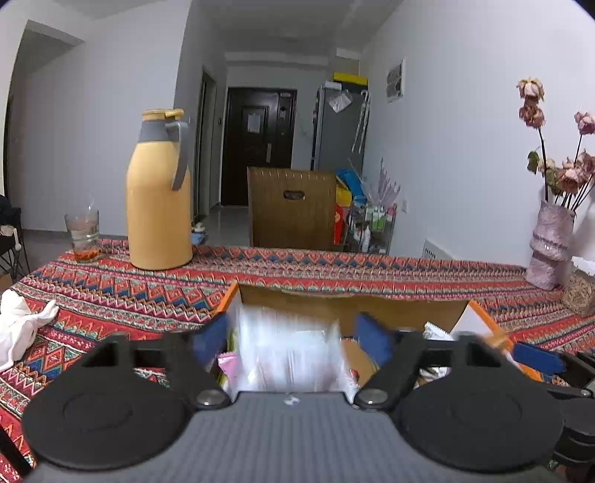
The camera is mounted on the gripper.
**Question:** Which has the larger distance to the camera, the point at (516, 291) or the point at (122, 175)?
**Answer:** Looks like the point at (122, 175).

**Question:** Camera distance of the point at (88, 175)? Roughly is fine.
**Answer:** I'd estimate 2.3 m.

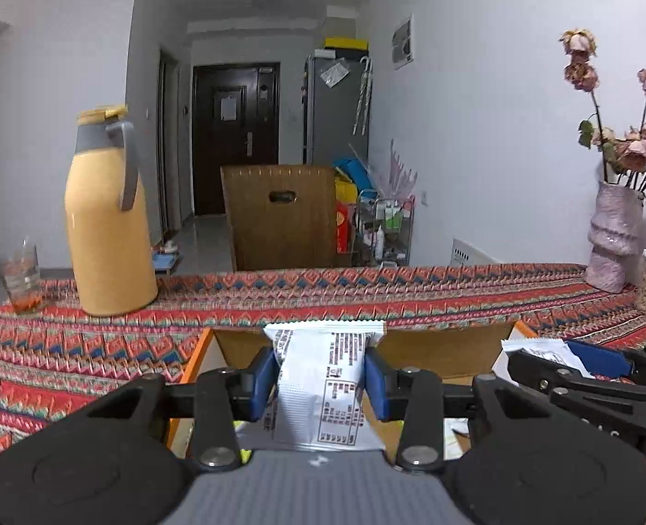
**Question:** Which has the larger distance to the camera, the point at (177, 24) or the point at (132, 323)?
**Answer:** Looks like the point at (177, 24).

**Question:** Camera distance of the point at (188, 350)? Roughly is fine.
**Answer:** I'd estimate 0.4 m.

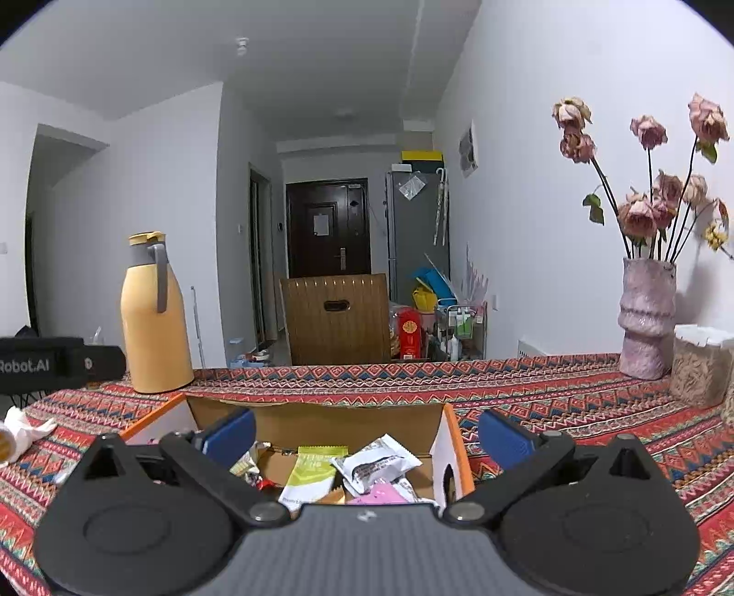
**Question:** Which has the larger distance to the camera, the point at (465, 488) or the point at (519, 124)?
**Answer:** Looks like the point at (519, 124).

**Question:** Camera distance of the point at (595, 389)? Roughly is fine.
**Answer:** I'd estimate 0.5 m.

